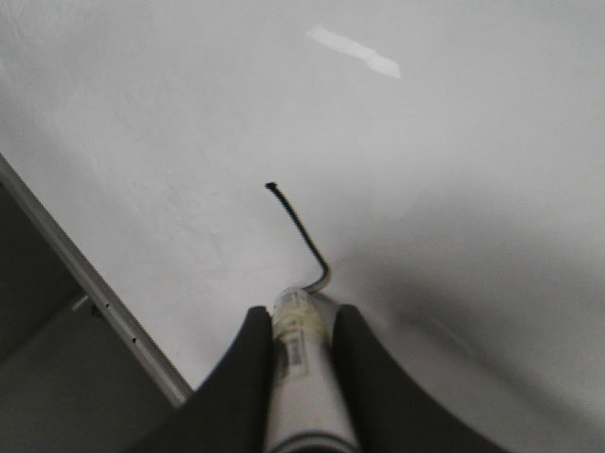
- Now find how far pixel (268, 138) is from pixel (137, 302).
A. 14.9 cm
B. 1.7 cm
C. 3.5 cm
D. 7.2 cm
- A. 14.9 cm
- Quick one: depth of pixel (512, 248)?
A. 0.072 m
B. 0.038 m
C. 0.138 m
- C. 0.138 m
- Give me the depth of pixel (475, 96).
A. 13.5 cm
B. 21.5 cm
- A. 13.5 cm
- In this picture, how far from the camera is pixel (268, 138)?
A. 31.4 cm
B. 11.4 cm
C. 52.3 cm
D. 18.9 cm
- D. 18.9 cm
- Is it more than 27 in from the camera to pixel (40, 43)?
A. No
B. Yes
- A. No
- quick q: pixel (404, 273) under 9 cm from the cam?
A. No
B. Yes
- A. No
